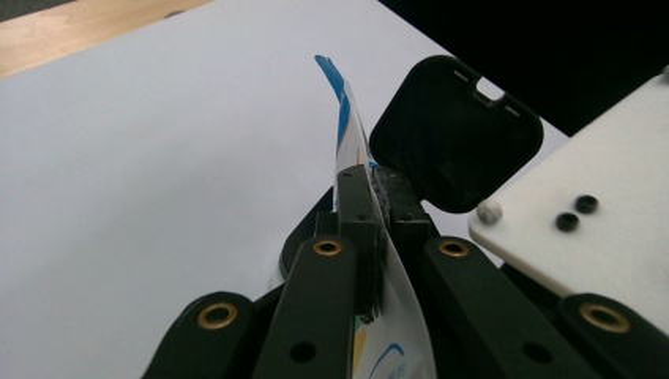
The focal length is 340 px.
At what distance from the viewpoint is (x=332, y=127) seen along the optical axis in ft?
1.096

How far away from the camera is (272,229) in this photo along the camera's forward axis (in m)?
0.265

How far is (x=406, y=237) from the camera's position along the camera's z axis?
0.089 meters

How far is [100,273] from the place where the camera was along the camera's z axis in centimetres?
21.9

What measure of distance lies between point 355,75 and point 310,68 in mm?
52

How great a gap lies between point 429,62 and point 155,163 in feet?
0.708

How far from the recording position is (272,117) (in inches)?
12.60

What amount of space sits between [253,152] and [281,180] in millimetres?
36

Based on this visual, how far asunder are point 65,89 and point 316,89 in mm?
217

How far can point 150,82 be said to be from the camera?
0.304 meters

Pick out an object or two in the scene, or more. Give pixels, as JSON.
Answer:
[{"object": "pouch", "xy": [347, 131]}]

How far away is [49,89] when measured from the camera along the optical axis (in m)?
0.275

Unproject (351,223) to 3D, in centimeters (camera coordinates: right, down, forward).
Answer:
(0.4, 0.8, 8.5)

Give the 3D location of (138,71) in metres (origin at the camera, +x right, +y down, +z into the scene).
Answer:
(-0.177, -0.106, 0.306)

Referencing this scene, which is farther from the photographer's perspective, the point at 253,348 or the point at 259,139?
the point at 259,139

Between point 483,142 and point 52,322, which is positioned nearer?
point 483,142

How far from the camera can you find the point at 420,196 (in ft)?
0.669

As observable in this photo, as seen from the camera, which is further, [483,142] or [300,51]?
[300,51]
